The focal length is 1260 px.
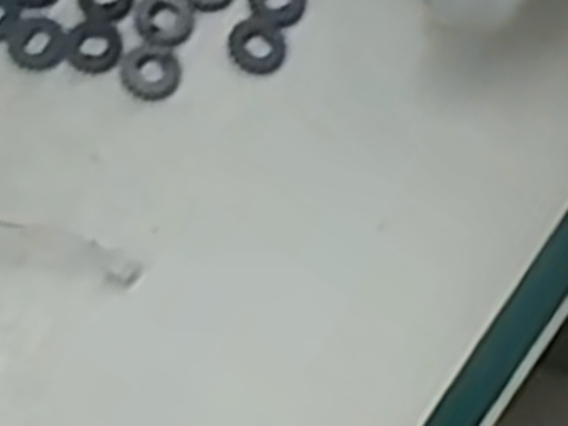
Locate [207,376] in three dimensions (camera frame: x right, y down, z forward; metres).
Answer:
(-0.013, 0.027, 0.209)

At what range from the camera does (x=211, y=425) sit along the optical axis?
206 mm

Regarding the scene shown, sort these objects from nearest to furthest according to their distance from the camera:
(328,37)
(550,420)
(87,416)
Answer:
1. (87,416)
2. (328,37)
3. (550,420)

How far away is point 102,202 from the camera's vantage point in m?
0.214

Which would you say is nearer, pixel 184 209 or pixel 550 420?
pixel 184 209

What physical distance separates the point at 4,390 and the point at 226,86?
2.56 inches

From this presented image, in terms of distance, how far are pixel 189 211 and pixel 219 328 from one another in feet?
0.068

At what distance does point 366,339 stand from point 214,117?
0.153ft

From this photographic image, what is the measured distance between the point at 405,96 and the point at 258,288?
43 mm

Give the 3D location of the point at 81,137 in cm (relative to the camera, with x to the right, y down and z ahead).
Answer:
(-3.5, -1.3, 21.8)

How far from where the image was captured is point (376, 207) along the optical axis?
0.725 ft

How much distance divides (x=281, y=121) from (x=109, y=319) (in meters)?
0.047

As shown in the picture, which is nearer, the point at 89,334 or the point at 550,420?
the point at 89,334

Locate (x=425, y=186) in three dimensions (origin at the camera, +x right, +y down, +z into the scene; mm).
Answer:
(25, -5, 222)

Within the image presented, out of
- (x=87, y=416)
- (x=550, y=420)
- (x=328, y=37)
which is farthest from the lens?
(x=550, y=420)

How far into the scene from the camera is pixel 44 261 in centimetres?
20.9

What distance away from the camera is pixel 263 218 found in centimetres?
21.8

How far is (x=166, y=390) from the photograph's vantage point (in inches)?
8.14

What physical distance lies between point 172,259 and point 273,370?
0.082 ft

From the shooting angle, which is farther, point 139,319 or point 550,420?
point 550,420

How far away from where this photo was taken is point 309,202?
21.9cm

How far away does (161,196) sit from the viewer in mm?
216

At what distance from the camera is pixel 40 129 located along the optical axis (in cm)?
21.8
